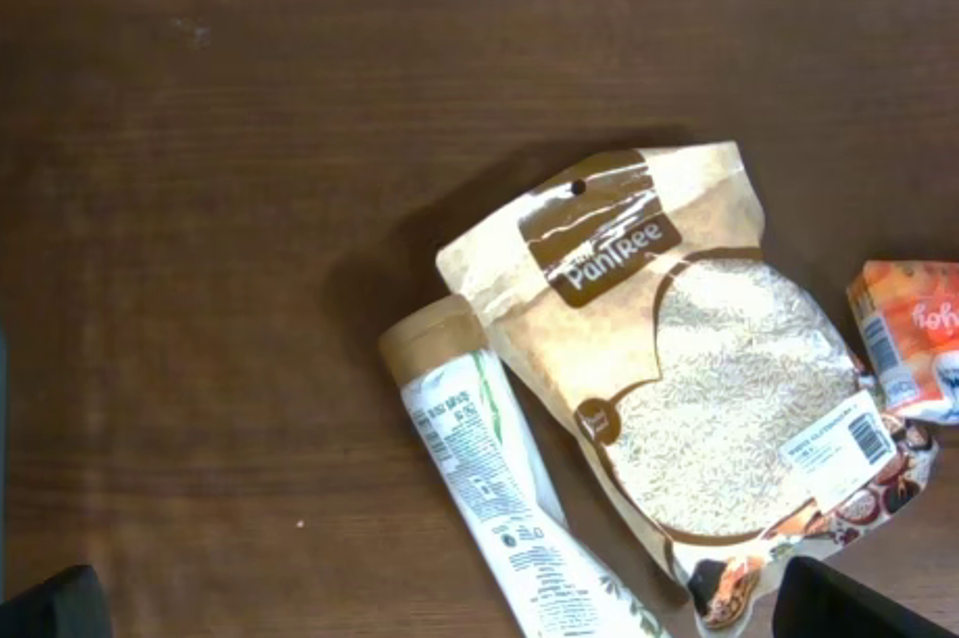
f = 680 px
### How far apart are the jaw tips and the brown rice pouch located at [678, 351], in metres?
0.265

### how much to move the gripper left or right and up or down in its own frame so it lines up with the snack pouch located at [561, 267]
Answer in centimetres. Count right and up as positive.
(+5.8, -3.5)

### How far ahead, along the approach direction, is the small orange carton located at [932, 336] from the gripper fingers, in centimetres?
21.5

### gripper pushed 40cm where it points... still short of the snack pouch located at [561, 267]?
No.

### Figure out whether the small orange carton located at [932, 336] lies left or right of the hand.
right

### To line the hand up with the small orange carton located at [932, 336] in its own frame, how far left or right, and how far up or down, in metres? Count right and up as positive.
(+0.227, -0.055)

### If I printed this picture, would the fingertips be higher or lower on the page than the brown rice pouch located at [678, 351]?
Lower.

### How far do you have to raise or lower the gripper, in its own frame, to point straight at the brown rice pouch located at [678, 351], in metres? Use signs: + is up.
-0.069

